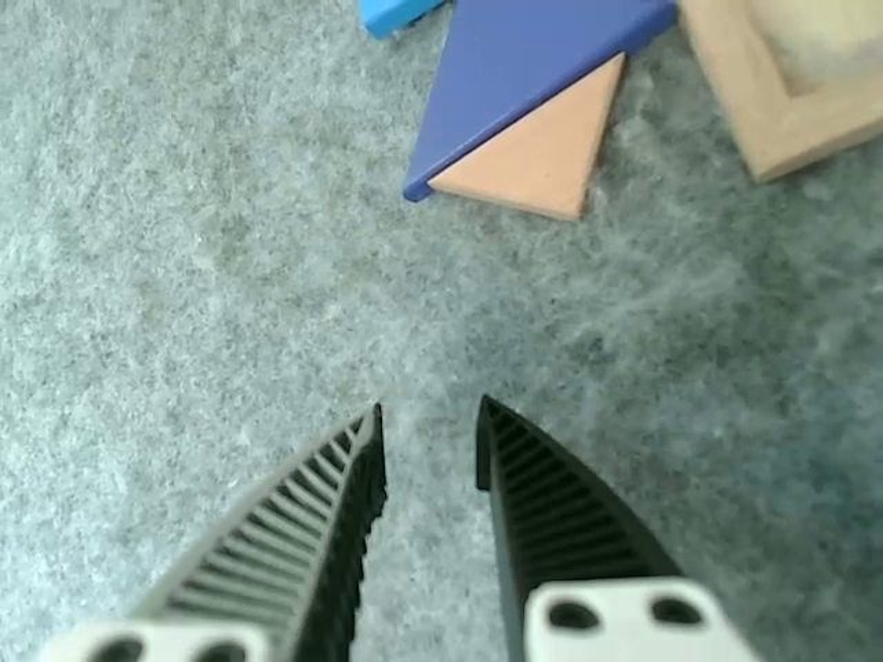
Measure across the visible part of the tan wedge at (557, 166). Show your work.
Physical size ≈ 2.3 cm
Edge pixels: (524, 115), (583, 205)
Apparent size = √((583 − 524)² + (205 − 115)²) = 108 px
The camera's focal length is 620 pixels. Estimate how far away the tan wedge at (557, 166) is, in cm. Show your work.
Distance = focal length × physical size / apparent size = 620 × 2.3 / 108 = 13.2 cm
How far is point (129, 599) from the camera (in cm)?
19.1
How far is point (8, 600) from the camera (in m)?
0.216
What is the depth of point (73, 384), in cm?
20.5
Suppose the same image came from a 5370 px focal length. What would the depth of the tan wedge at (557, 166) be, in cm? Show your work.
Distance = focal length × physical size / apparent size = 5370 × 2.3 / 108 = 114.4 cm
